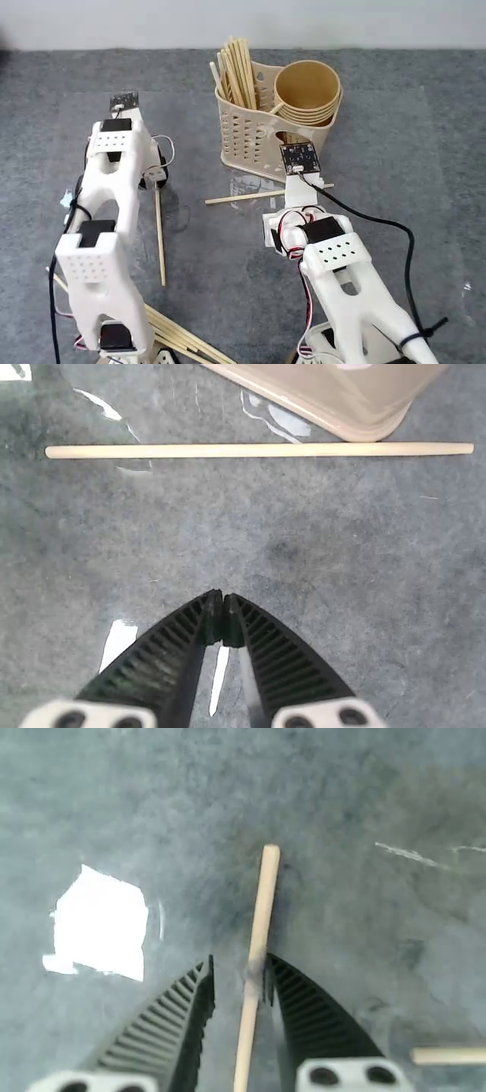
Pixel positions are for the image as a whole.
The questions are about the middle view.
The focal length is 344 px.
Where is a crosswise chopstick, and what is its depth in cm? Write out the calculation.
Location: (258, 451)
Opposite edges: (45, 452), (473, 448)
Size in pixels = √((473 - 45)² + (452 - 448)²) = 428 px
Physical size ≈ 19.9 cm
Depth = focal length × physical size / size in pixels = 344 × 19.9 / 428 = 16.0 cm
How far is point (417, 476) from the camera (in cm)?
15.5
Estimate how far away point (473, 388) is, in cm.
15.1
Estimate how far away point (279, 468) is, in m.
0.160
